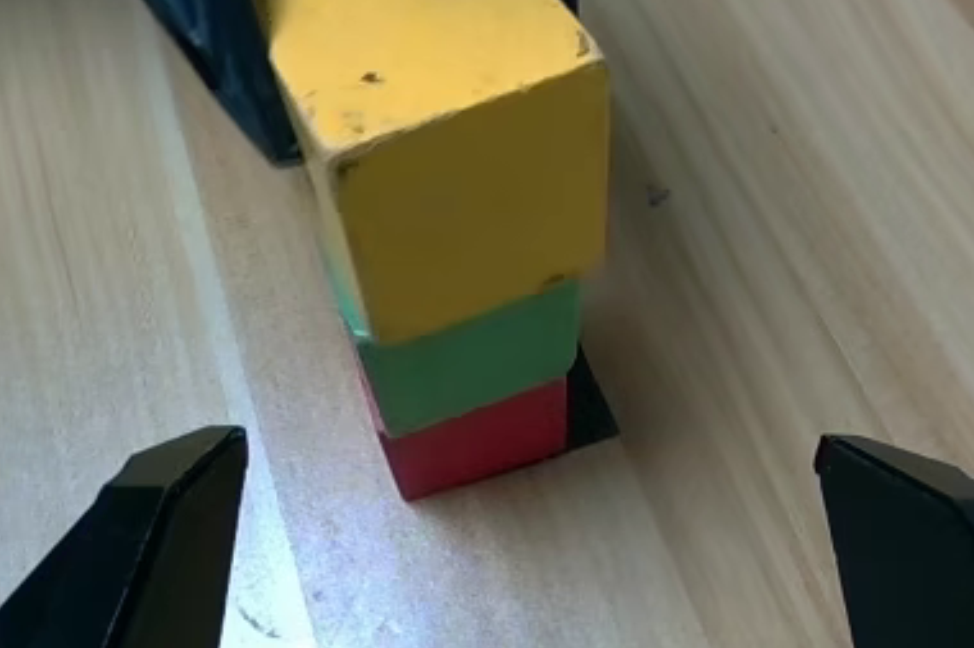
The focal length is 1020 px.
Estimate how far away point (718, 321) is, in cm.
24.8
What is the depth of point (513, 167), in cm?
13.5
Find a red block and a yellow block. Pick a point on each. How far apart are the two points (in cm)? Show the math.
Red block: pixel (516, 431), depth ≈ 21.8 cm
Yellow block: pixel (447, 90), depth ≈ 12.8 cm
Gap in the image plane ≈ 4.7 cm
Depth gap = 21.8 - 12.8 = 9.0 cm
Total distance = sqrt(gap in the image plane^2 + depth gap^2) = sqrt(4.7^2 + 9.0^2) = 10.2 cm
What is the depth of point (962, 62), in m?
0.275
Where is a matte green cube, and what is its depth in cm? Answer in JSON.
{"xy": [508, 352], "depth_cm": 18.4}
